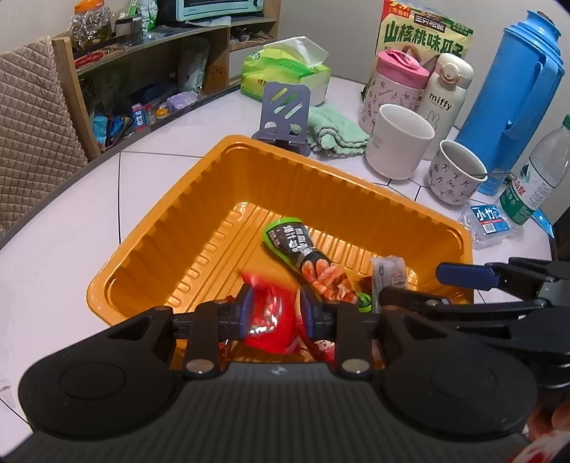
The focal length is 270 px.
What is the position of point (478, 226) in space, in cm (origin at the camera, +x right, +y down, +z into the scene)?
(27.0, 0.2, 28.4)

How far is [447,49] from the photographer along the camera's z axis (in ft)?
1.145

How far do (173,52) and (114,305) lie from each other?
1244 millimetres

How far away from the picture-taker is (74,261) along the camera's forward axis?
0.225 metres

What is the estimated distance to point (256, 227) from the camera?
27.6 cm

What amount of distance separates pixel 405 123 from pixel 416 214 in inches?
7.12

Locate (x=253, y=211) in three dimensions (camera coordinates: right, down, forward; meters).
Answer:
(-0.027, -0.015, 0.289)

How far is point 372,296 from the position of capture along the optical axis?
0.672 ft

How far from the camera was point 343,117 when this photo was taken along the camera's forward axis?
40.5cm

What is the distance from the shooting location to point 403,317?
0.276 ft

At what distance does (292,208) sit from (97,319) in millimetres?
227

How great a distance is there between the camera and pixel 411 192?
34.6 centimetres

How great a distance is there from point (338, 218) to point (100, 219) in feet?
0.882

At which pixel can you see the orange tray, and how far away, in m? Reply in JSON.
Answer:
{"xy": [321, 178], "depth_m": 0.249}

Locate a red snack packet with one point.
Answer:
(271, 321)

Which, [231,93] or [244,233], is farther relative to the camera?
[231,93]

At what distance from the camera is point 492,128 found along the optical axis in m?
0.305

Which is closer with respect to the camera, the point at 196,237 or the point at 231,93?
the point at 196,237
